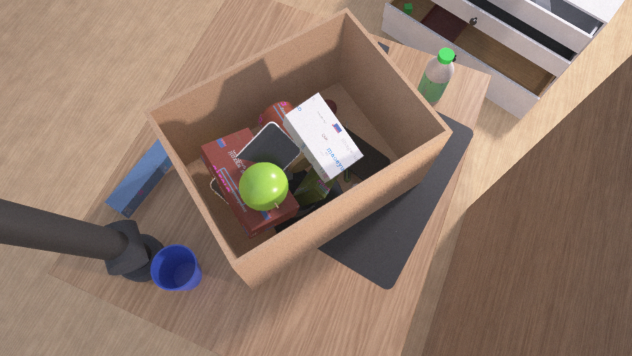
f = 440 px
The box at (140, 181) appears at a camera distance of 33.7 inches.
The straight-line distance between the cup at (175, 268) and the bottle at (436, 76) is 24.8 inches.
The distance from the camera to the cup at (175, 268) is 32.6 inches.
